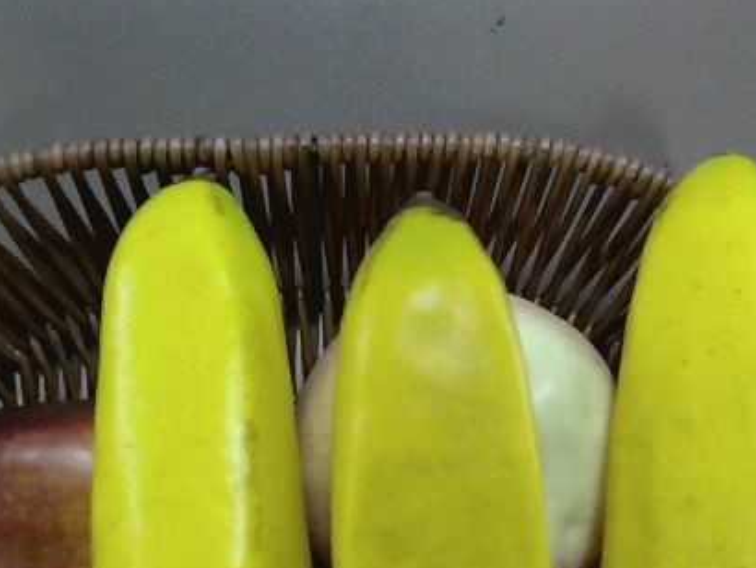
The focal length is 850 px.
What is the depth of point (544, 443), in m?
0.18
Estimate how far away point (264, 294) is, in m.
0.18
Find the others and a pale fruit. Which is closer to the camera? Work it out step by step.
Others: at (201, 552), depth ≈ 15.6 cm
Pale fruit: at (568, 406), depth ≈ 18.1 cm
Depths: 15.6 < 18.1
Answer: others
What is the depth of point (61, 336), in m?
0.23
